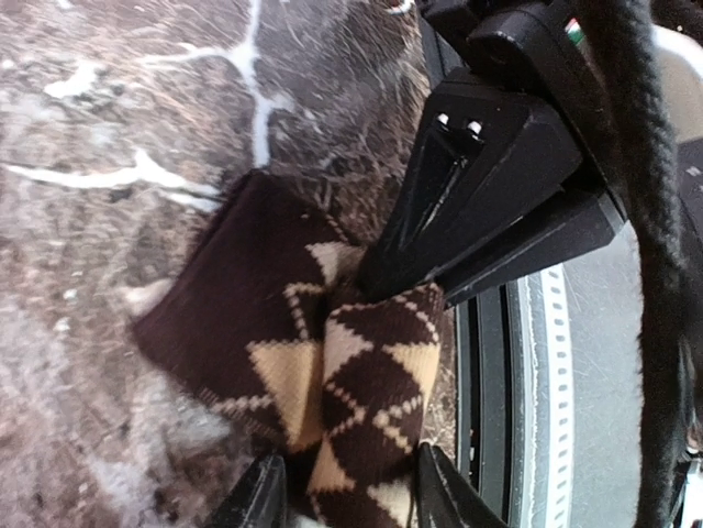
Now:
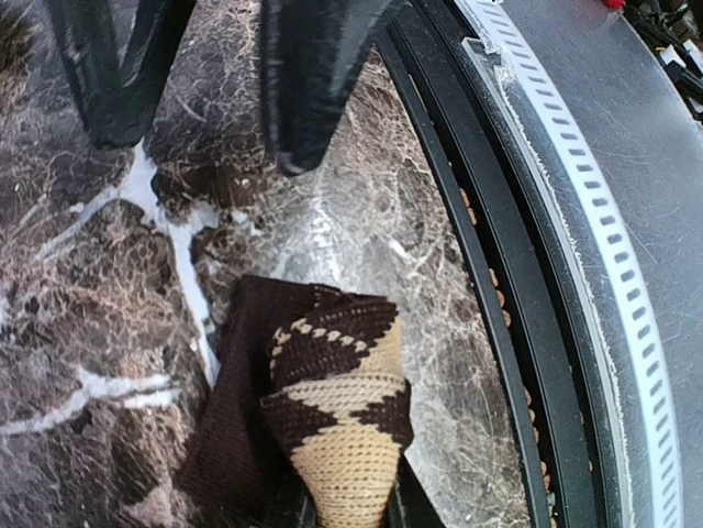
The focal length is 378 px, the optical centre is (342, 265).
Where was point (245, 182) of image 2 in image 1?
[318, 96]
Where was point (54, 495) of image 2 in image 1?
[50, 252]
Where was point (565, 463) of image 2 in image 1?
[487, 422]
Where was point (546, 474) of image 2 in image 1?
[472, 429]
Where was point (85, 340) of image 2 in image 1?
[157, 134]
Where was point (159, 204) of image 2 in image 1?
[255, 77]
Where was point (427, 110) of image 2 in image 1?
hidden
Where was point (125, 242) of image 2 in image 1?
[220, 86]
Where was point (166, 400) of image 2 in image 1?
[208, 208]
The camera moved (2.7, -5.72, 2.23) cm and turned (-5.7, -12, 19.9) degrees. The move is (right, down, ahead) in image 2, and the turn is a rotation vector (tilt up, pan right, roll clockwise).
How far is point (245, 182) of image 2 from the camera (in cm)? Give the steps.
Match in image 1: (318, 96)
Lens distortion: too large to triangulate
Estimated depth ~ 12.4 cm
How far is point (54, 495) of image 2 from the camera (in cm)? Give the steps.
Match in image 1: (50, 252)
Lens distortion: too large to triangulate
Estimated depth ~ 7.5 cm
